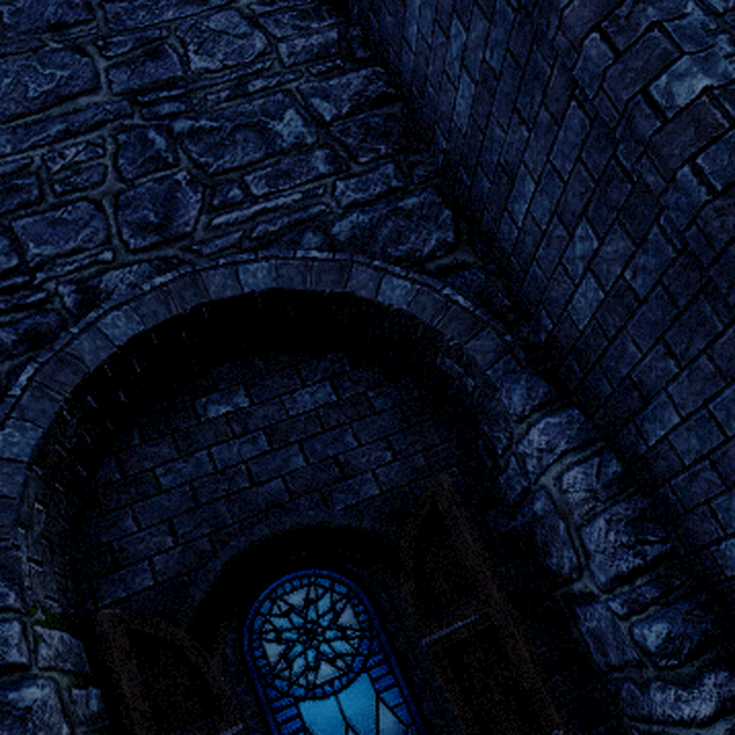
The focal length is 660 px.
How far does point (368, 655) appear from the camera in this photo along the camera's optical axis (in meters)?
5.96

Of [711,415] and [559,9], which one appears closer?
[711,415]

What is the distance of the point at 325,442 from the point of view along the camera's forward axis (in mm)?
4516

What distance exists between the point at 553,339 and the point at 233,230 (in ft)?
7.09

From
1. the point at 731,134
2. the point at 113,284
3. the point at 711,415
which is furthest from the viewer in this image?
the point at 113,284

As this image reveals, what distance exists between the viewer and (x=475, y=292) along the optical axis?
4337mm

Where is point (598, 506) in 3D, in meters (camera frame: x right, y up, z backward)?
(1.26, -0.77, -3.42)

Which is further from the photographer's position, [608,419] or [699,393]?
[608,419]

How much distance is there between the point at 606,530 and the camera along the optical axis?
337 centimetres

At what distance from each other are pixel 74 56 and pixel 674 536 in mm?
5112

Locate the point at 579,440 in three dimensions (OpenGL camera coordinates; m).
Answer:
(1.21, -0.43, -3.61)

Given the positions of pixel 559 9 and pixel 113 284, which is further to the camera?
pixel 113 284

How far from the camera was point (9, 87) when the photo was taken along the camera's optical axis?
4.97 m

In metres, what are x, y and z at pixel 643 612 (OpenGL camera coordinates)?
(1.45, -1.29, -3.18)

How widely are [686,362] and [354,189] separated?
260 cm

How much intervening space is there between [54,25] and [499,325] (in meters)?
3.90

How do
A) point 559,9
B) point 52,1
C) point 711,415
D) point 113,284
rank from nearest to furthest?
point 711,415 < point 559,9 < point 113,284 < point 52,1

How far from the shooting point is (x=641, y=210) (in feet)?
9.67

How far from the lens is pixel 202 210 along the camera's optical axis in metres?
4.55

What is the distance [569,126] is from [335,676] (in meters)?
4.97

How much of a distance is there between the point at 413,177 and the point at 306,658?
4302 mm

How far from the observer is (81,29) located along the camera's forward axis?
527 centimetres

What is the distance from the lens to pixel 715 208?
2.53 metres
